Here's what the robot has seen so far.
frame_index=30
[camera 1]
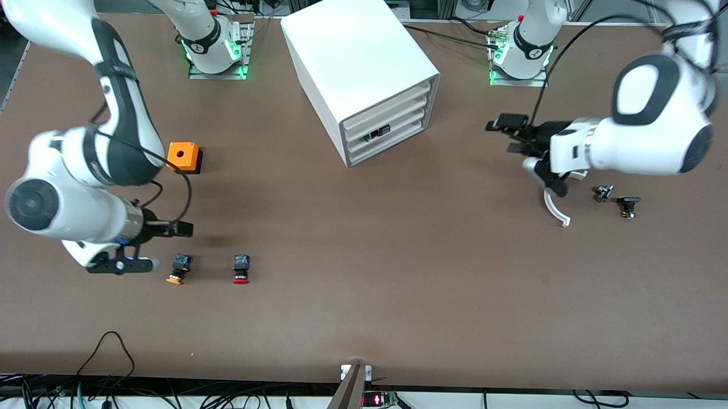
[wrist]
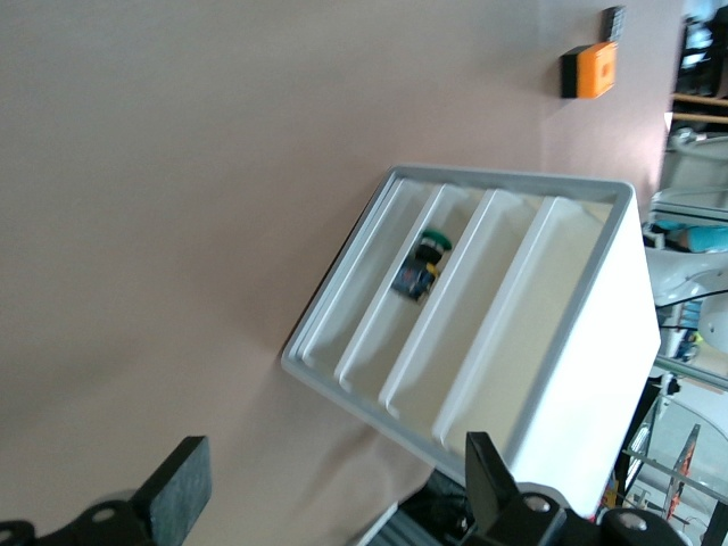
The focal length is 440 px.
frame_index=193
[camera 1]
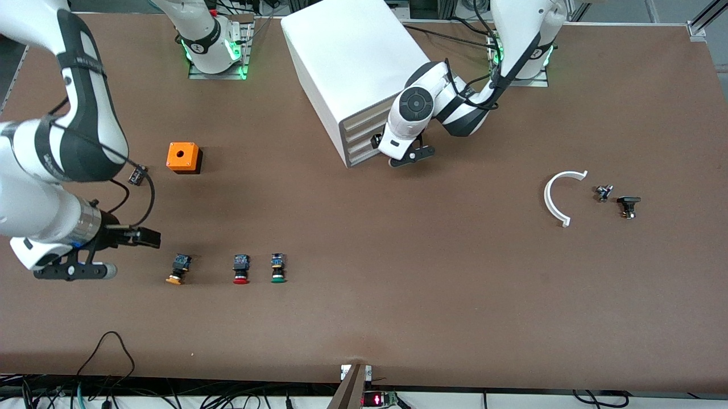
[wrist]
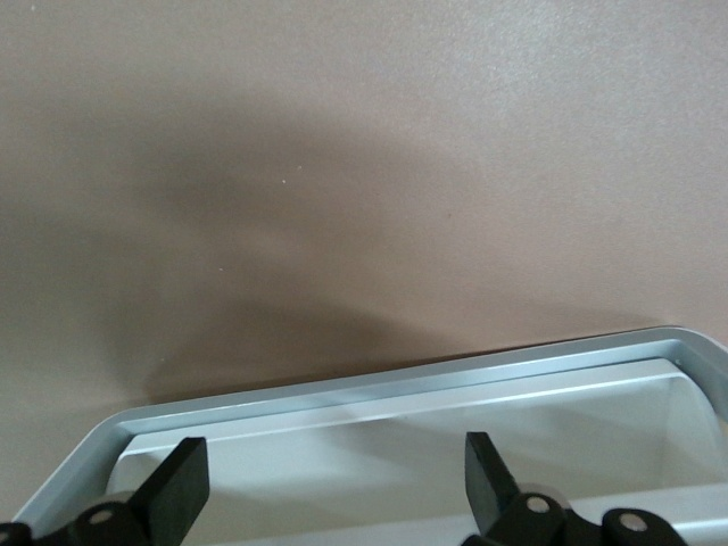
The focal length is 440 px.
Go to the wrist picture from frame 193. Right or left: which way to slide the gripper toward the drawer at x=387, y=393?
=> right
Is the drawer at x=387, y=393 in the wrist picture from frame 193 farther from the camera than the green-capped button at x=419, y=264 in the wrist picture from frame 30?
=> no
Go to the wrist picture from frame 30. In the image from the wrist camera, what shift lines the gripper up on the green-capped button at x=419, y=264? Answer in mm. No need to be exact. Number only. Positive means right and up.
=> +66, +49
